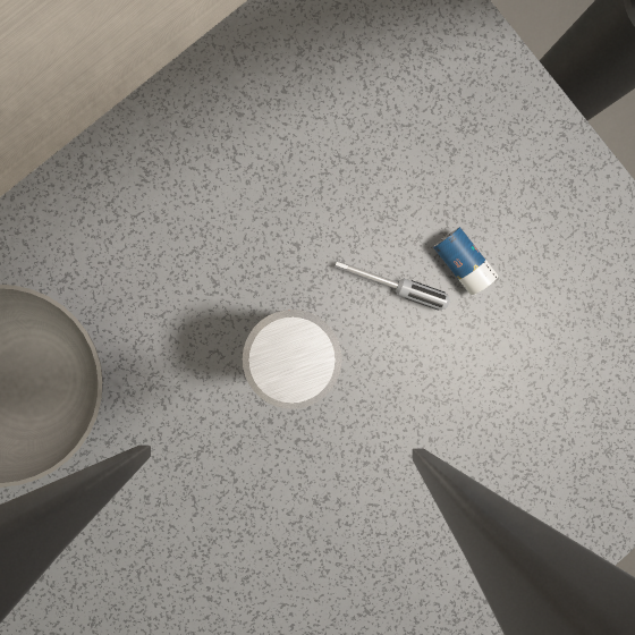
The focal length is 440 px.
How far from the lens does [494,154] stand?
37.4 cm

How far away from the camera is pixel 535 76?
14.78 inches

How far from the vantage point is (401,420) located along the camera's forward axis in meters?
0.369

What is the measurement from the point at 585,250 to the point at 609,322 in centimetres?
6.5

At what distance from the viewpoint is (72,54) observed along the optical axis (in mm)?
630

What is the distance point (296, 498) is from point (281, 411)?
73 mm

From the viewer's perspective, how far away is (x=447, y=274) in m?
0.372

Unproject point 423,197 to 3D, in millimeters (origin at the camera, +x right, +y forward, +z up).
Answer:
(89, 371, 100)

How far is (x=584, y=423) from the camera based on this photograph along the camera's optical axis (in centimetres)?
37.6

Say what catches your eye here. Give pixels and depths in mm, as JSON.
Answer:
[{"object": "can", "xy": [291, 358], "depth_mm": 232}, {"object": "screwdriver", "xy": [405, 288], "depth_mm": 355}, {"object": "bowl", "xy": [43, 384], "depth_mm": 354}, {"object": "battery", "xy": [465, 261], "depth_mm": 347}]

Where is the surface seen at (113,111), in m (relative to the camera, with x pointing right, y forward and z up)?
(-0.166, 0.361, 0.168)

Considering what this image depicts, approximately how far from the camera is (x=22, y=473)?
323 mm

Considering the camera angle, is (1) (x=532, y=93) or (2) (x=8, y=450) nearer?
(2) (x=8, y=450)

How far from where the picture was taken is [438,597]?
0.370 metres

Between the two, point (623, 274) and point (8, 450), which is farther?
point (623, 274)

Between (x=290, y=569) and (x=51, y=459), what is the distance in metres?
0.206

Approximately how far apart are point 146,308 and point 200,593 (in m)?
0.237
